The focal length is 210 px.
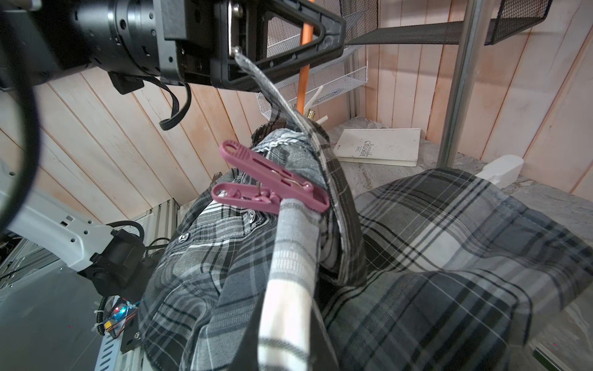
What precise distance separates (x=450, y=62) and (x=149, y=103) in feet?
2.527

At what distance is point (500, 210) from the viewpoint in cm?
17.9

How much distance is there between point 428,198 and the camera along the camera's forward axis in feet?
0.657

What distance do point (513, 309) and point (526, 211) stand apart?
9.2 centimetres

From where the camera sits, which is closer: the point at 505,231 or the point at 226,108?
the point at 505,231

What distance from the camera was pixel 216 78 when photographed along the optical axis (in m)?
0.138

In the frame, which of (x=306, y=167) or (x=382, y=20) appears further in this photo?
(x=382, y=20)

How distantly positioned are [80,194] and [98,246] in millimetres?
404

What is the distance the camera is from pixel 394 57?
1.998 feet

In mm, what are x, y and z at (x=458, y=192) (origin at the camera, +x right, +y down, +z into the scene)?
(165, 9, 196)

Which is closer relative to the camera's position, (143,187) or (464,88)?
(464,88)

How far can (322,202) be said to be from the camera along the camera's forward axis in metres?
0.097

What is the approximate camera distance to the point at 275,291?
0.214ft

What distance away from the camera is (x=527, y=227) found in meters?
0.167

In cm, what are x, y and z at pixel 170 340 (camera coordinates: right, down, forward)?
(-9.0, 11.6, 16.4)

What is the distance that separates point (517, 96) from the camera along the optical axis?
40.2 centimetres
